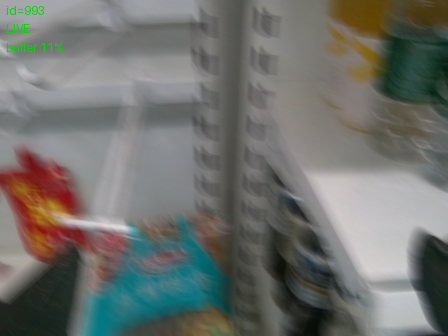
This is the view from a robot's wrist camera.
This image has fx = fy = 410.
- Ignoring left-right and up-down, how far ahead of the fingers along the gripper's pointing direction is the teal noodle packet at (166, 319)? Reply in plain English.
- Moving straight along its axis, the tool tip reaches the level of the teal noodle packet at (166, 319) after 9.2 inches.
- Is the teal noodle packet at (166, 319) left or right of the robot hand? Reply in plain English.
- Measured against the claw, the teal noodle packet at (166, 319) lies left.
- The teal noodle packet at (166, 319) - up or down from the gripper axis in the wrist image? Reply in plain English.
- For the fingers to point right at the teal noodle packet at (166, 319), the wrist-cam view says move down.
